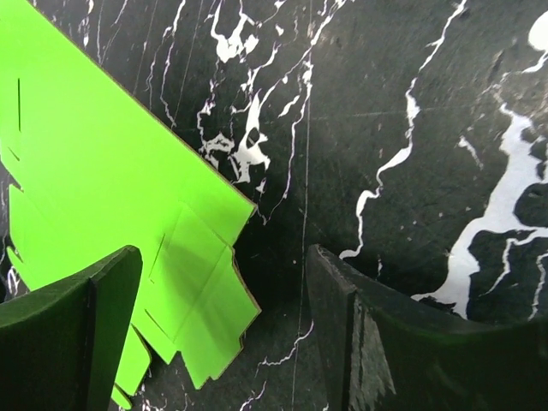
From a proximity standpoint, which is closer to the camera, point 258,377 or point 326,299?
point 326,299

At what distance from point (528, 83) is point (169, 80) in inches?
6.27

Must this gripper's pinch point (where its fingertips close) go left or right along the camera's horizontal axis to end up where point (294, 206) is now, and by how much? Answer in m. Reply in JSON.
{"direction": "right", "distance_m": 0.030}

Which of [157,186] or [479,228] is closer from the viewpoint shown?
[479,228]

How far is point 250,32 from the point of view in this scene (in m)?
0.17

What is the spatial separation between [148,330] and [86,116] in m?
0.11

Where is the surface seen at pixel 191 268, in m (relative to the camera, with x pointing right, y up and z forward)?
(-0.035, -0.026, 0.153)

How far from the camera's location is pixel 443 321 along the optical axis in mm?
72

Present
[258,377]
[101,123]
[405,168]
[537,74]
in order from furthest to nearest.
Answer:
[258,377], [101,123], [405,168], [537,74]

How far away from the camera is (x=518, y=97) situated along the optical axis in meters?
0.11

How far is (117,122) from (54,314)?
96mm

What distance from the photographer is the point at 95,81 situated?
0.489ft

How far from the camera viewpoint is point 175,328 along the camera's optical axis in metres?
0.18

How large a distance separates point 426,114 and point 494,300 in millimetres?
63

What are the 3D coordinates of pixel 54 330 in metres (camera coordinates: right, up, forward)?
(-0.047, -0.026, 0.074)

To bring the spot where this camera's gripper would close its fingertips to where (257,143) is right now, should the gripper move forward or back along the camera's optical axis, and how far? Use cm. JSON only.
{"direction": "forward", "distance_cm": 2.0}

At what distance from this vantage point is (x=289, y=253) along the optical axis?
16.3 cm

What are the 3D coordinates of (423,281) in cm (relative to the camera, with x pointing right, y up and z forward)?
(5.1, -2.6, 13.2)

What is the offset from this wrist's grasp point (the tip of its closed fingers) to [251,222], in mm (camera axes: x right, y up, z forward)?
(11, 11, 26)

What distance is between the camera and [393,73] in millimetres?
132

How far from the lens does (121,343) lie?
0.12 m

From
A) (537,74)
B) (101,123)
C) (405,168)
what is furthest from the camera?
(101,123)

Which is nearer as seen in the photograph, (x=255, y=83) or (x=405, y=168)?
(x=405, y=168)

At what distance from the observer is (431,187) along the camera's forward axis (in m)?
0.13

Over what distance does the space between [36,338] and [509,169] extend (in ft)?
0.43

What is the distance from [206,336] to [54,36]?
0.485 feet

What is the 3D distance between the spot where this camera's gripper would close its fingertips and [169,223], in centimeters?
2.6
